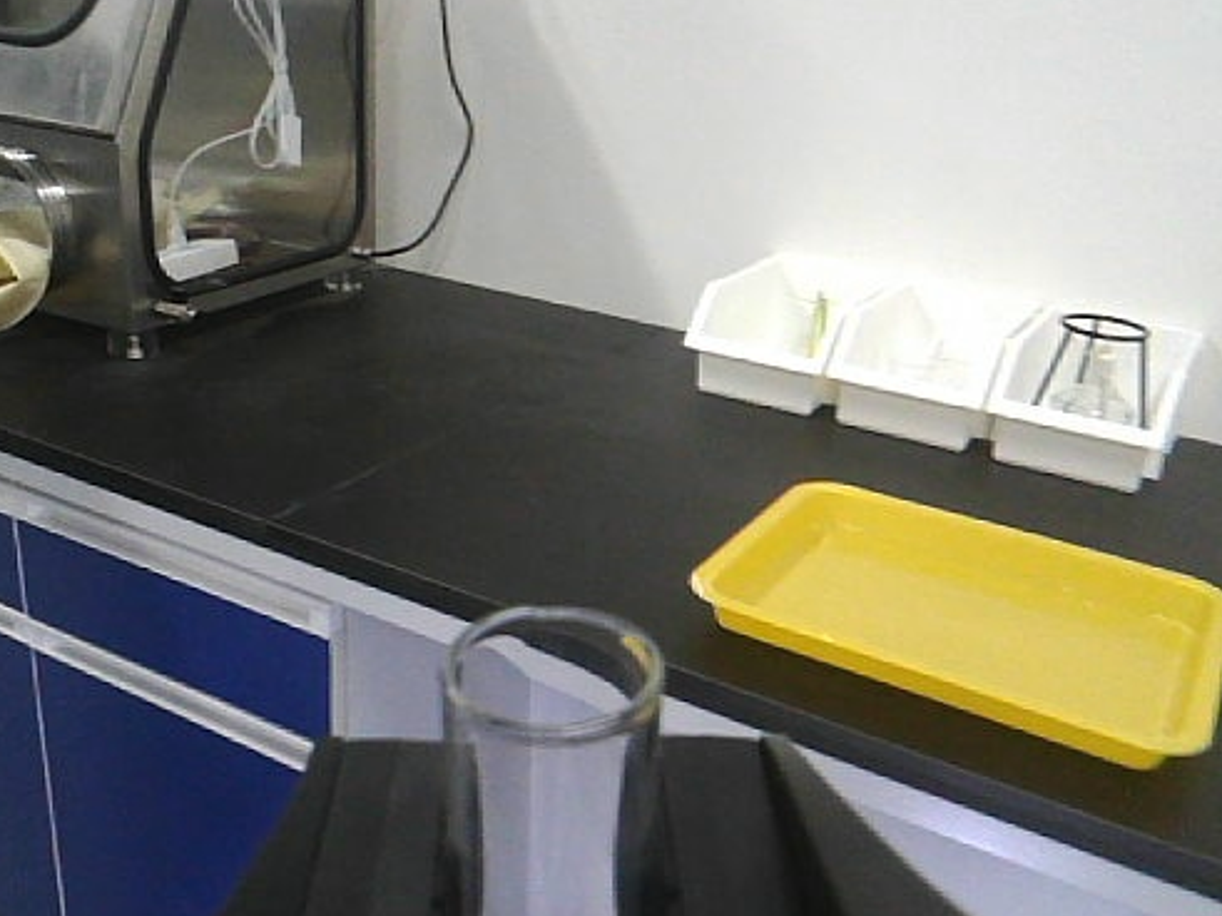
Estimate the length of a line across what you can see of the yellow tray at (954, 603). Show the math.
Actual size: about 33.6 cm
Endpoints: (740, 532), (1220, 692)
Apparent size = sqrt((1220 - 740)^2 + (692 - 532)^2) = 506 px
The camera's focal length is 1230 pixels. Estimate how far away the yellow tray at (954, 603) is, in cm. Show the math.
Distance = focal length * actual size / apparent size = 1230 * 33.6 / 506 = 81.7 cm
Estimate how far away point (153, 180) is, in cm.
139.3
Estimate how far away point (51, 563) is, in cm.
123.0
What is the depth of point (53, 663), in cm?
129.2
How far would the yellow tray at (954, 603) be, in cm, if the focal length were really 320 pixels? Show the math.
Distance = focal length * actual size / apparent size = 320 * 33.6 / 506 = 21.2 cm
